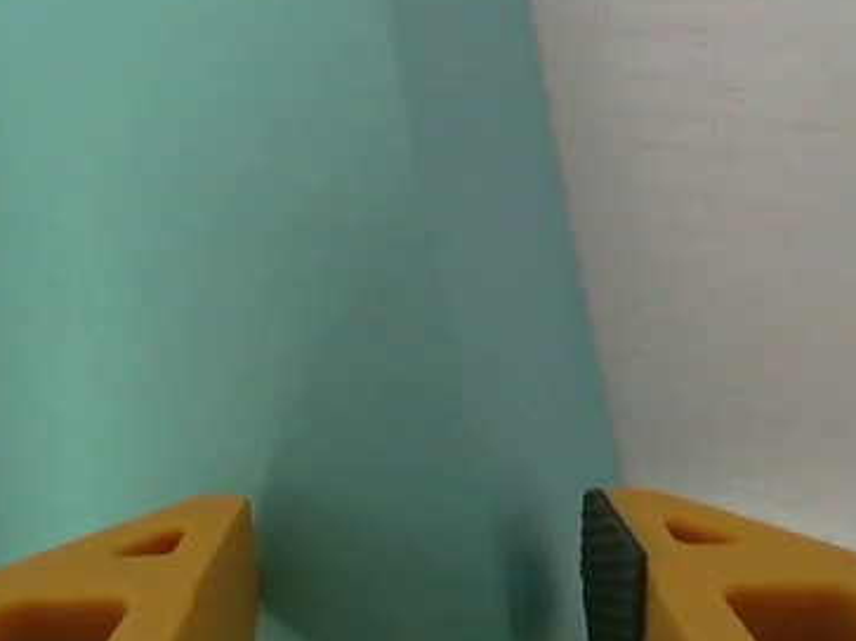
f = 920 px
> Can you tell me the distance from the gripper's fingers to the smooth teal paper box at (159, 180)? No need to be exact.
5 centimetres
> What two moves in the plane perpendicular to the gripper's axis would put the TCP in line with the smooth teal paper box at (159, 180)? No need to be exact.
3 centimetres to the left, then 3 centimetres up
